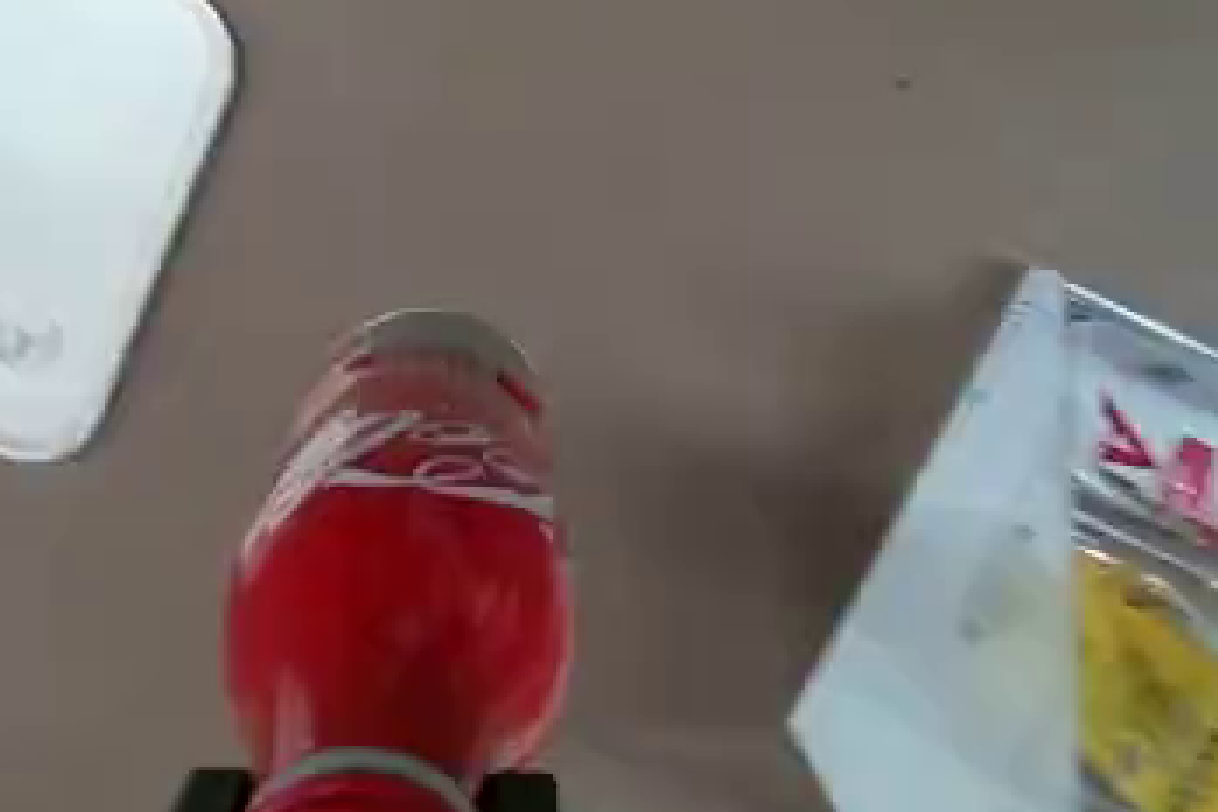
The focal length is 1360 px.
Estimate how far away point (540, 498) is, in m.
0.20
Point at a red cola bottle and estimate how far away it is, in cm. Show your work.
Pixel: (397, 575)
Edges: (236, 703), (554, 714)
Span in pixels = sqrt((554 - 236)**2 + (714 - 703)**2) = 318 px
True span ~ 4.2 cm
Depth = focal length * true span / span in pixels = 1360 * 4.2 / 318 = 18.0 cm
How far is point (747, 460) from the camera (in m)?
0.61
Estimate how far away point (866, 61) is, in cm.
57.7
